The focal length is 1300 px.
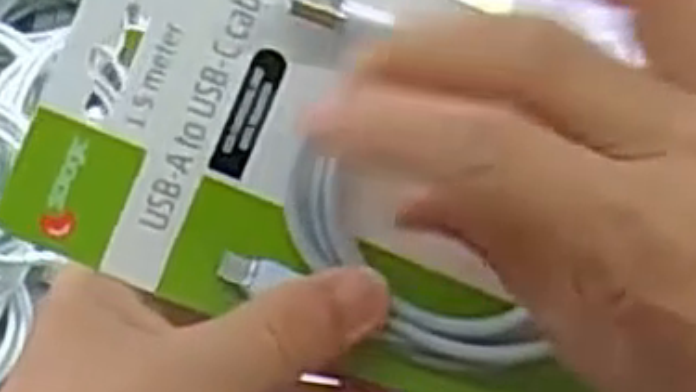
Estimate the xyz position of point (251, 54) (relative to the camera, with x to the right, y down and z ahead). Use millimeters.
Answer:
(-25, -36, 331)

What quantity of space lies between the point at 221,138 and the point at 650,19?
114mm

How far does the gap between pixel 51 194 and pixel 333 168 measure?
2.81 inches

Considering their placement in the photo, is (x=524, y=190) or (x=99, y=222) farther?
(x=99, y=222)

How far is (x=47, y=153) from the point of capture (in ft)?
1.069

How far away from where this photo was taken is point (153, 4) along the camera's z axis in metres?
0.329

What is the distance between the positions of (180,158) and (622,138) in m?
0.119

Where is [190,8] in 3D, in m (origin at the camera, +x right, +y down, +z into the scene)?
(-0.040, -0.048, 0.330)

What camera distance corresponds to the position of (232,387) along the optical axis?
0.311 m

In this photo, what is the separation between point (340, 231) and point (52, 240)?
72 millimetres

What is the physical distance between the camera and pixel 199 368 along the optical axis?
308 mm

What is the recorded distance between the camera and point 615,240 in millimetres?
259

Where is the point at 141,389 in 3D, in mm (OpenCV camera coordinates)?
(-49, 45, 305)

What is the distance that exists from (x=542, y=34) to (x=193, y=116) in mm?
103

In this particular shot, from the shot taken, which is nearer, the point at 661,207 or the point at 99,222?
the point at 661,207

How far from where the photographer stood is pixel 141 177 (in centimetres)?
32.8

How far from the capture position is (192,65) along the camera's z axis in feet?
1.081

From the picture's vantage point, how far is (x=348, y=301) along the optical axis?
317 mm

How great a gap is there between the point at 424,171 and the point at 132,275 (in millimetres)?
91

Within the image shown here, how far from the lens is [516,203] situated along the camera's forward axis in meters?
0.268
